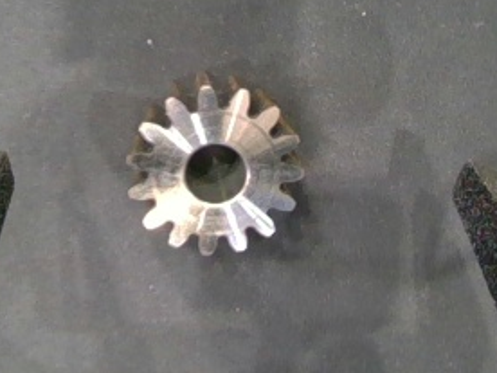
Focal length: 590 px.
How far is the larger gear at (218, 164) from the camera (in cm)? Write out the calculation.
Physical size: about 3.7 cm
Edges: (170, 222), (268, 106)
Apparent size = sqrt((268 - 170)^2 + (222 - 106)^2) = 152 px
Distance = focal length * physical size / apparent size = 590 * 3.7 / 152 = 14.4 cm
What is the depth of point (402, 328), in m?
0.189
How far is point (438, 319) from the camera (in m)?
0.188
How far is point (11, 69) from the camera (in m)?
0.158
